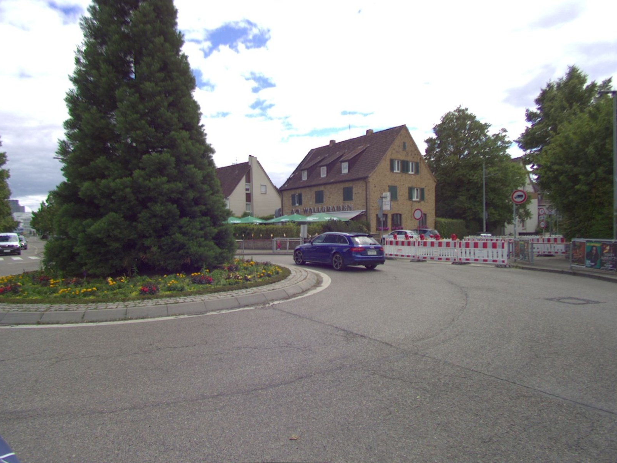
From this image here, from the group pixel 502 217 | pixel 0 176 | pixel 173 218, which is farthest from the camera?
pixel 502 217

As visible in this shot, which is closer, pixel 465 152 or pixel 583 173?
pixel 583 173

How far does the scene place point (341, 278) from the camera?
490 inches

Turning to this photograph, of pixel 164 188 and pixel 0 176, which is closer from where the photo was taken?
pixel 164 188

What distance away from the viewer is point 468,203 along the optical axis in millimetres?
49153

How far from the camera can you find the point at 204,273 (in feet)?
33.5

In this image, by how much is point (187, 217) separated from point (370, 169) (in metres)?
29.2

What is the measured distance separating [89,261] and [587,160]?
18.0m

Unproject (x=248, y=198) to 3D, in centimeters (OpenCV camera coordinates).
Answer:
(-884, -470, 5632)

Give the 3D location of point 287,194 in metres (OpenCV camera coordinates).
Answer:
(-2.72, -4.50, 48.48)

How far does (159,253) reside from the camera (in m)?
10.4

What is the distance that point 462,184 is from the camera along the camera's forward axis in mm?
52065

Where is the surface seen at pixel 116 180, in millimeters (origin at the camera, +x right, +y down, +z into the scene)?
(-4943, -1278, 9550)

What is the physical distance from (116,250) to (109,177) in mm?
2528

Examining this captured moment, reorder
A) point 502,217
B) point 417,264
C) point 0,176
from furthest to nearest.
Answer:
point 502,217
point 0,176
point 417,264

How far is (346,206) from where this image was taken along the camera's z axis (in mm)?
40586

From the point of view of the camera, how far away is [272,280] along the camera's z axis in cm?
1047

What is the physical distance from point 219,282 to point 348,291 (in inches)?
130

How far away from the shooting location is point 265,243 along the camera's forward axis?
29.1 metres

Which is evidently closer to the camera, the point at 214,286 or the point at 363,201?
the point at 214,286

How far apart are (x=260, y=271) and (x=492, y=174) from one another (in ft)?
143

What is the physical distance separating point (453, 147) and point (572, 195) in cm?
3662

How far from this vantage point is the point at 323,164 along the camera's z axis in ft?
147
